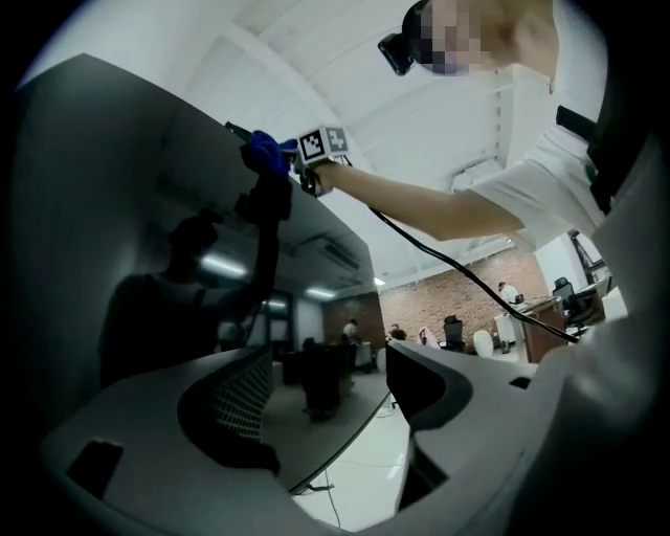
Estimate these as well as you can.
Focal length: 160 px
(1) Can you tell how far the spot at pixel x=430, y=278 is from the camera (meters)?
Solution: 4.784 m
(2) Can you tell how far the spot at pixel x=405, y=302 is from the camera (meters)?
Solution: 4.967 m
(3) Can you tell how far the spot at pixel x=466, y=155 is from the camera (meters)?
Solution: 1.441 m
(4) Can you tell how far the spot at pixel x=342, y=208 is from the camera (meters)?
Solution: 2.272 m
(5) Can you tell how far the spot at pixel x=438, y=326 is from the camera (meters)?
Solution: 4.237 m
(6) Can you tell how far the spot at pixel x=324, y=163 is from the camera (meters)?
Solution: 0.308 m
